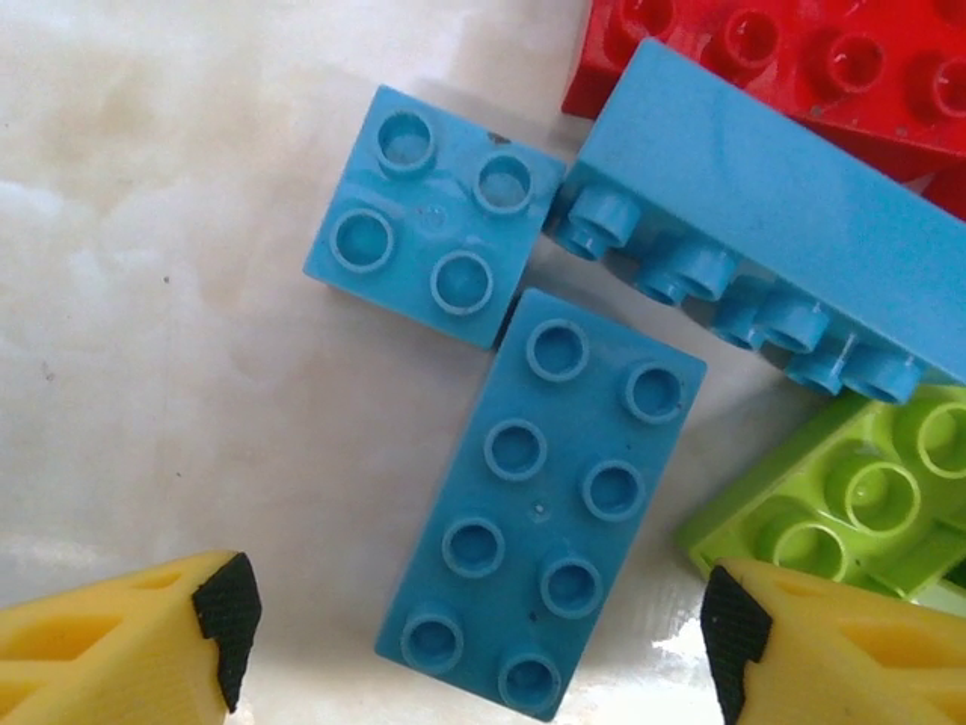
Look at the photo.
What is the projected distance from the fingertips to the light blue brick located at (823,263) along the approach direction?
1.0 cm
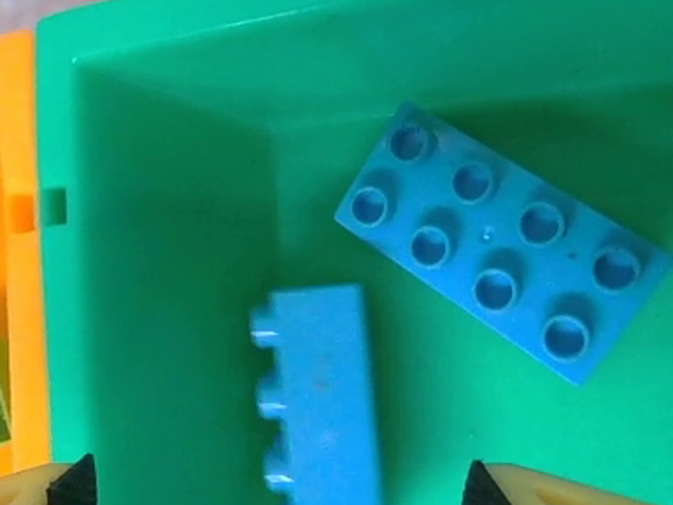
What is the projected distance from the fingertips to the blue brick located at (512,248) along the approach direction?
5.8 cm
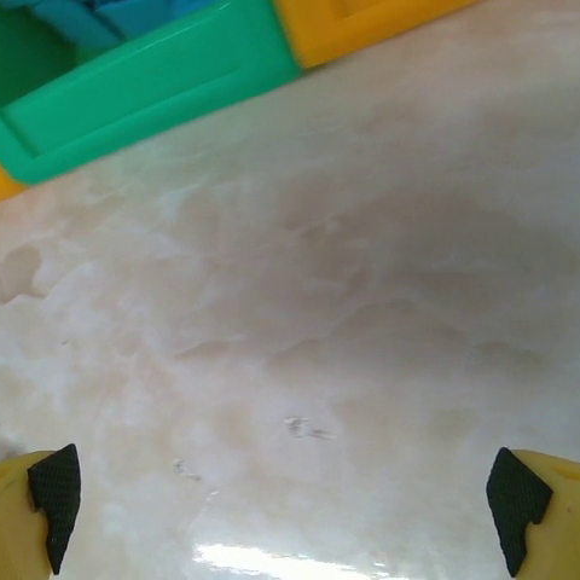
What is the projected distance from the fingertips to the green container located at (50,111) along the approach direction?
10.6 cm
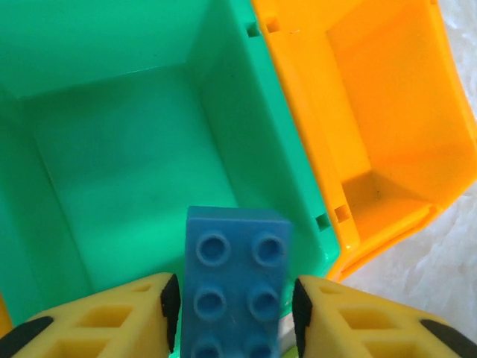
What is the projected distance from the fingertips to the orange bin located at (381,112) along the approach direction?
14.6 cm
